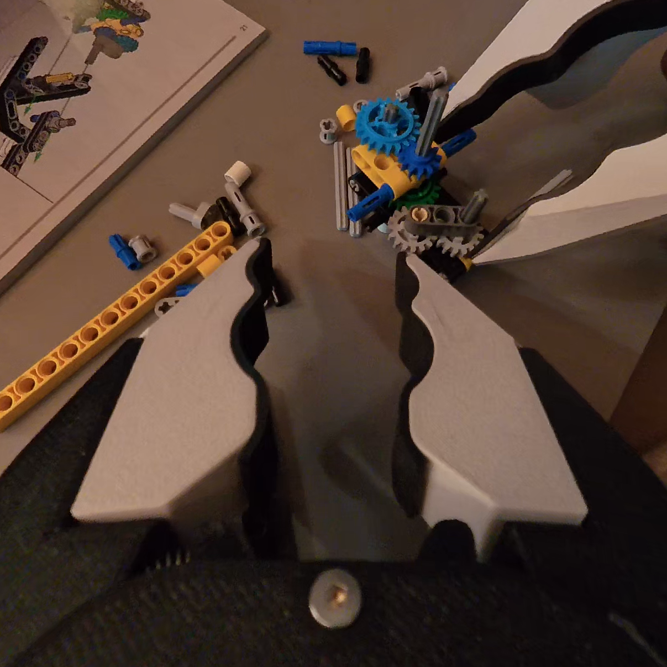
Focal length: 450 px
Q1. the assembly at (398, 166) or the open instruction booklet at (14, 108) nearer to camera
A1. The assembly, I think.

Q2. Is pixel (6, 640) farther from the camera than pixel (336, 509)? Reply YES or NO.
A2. NO

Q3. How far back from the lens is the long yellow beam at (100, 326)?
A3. About 0.153 meters.

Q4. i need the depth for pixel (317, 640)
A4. 0.050 meters from the camera.

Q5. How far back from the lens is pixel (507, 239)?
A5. That's 0.137 meters.

